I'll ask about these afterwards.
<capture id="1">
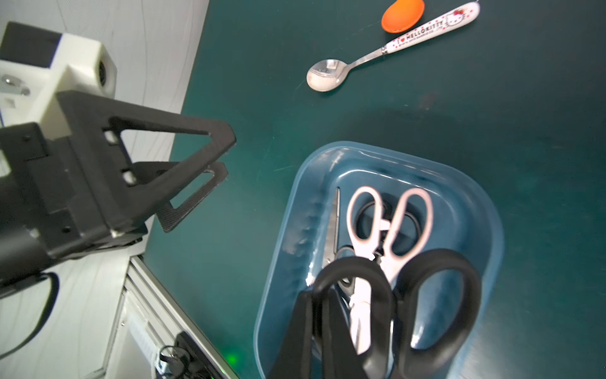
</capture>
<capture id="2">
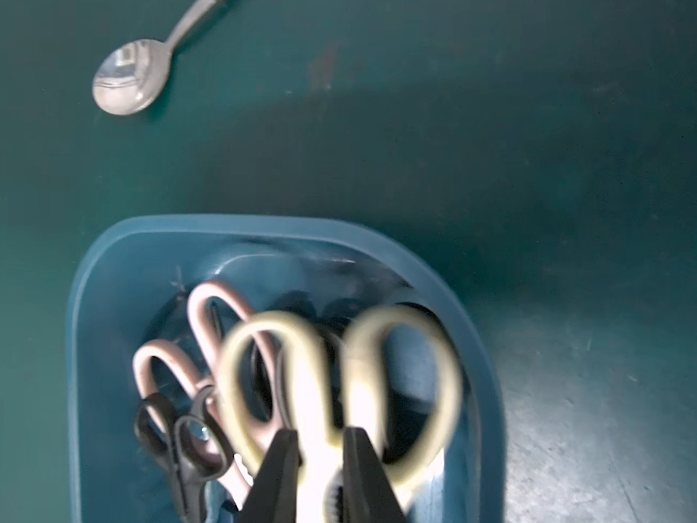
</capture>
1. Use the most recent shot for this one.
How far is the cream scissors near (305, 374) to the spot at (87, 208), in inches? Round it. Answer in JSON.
{"result_in": 8}
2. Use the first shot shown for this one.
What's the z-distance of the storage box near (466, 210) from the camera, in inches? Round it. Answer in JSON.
{"result_in": 7}
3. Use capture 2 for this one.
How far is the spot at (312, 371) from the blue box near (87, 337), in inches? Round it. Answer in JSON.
{"result_in": 4}
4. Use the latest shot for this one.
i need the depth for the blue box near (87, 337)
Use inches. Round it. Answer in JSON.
{"result_in": 5}
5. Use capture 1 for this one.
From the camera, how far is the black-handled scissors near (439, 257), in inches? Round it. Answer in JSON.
{"result_in": 4}
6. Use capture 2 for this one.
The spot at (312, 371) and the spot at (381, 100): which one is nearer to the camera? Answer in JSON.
{"result": "spot at (312, 371)"}
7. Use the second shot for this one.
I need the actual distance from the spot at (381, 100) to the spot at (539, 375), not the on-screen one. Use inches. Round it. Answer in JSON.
{"result_in": 5}
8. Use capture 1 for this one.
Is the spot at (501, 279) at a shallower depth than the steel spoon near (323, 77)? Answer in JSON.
{"result": true}
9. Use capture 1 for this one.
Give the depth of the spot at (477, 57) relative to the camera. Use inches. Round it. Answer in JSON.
{"result_in": 8}
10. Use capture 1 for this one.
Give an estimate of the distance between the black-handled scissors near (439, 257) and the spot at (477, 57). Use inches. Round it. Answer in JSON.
{"result_in": 8}
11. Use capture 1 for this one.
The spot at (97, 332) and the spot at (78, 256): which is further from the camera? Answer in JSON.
{"result": "spot at (97, 332)"}
